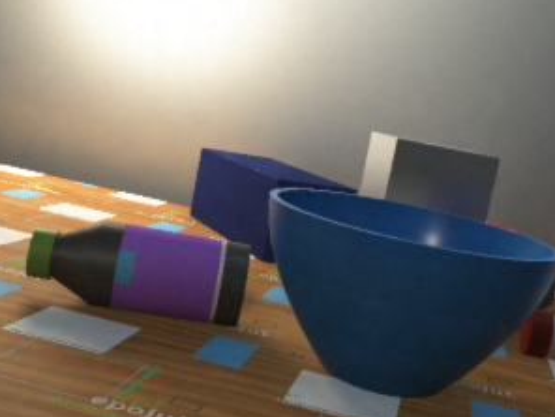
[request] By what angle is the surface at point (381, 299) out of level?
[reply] about 67 degrees
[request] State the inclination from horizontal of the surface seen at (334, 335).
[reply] about 56 degrees
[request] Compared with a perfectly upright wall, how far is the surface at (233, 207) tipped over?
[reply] about 0 degrees
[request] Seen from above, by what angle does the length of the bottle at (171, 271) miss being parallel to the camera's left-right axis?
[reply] about 5 degrees
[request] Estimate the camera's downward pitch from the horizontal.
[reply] about 8 degrees
